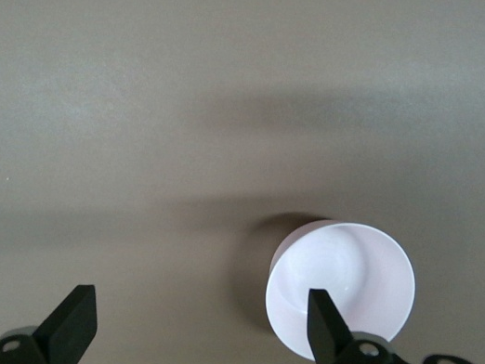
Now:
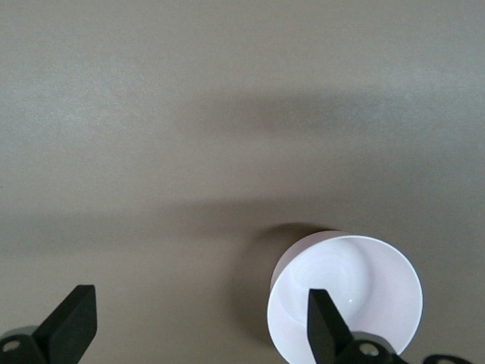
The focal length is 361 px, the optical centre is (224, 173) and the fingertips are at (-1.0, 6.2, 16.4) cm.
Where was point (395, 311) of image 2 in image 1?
[388, 298]
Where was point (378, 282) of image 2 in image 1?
[373, 270]
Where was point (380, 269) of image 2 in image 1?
[375, 257]
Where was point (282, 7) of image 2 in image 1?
[281, 4]
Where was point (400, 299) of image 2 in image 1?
[394, 286]
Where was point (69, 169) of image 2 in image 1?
[75, 160]
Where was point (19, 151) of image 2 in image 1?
[26, 143]
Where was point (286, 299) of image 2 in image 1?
[284, 286]
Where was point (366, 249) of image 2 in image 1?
[361, 237]
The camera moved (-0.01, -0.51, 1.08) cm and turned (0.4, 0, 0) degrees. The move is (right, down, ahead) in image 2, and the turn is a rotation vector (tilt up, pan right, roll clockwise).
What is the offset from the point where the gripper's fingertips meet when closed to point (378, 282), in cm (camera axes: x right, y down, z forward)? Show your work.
Same point in image 1: (373, 270)
Lens distortion: small
Corrected for the turn = (373, 270) rotated by (-0.4, 0, 0) degrees = (373, 273)
Disparity in y = 273 - 282 = -9 px, too small to triangulate
Estimated depth: about 30.9 cm
Right of the camera: about 13.3 cm
Down from the camera: about 9.5 cm
Offset = (right, down, depth) - fingertips = (13.3, 9.5, 30.9) - (-1.0, 6.2, 16.4) = (14.3, 3.3, 14.5) cm
If I closed now, would that point be between the fingertips? no
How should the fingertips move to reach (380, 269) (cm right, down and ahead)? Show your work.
Same point in image 1: (375, 257)
Lens distortion: small
Corrected for the turn = (375, 257) rotated by (-0.4, 0, 0) degrees = (375, 260)
Disparity in y = 260 - 269 = -9 px, too small to triangulate
Estimated depth: about 30.4 cm
Right of the camera = (x - centre x) * depth / focal length = (380 - 224) * 30.4 / 361 = 13.1 cm
Down from the camera = (y - centre y) * depth / focal length = (269 - 173) * 30.4 / 361 = 8.1 cm
Offset = (right, down, depth) - fingertips = (13.1, 8.1, 30.4) - (-1.0, 6.2, 16.4) = (14.1, 1.9, 14.0) cm
If I closed now, would that point be between the fingertips? no
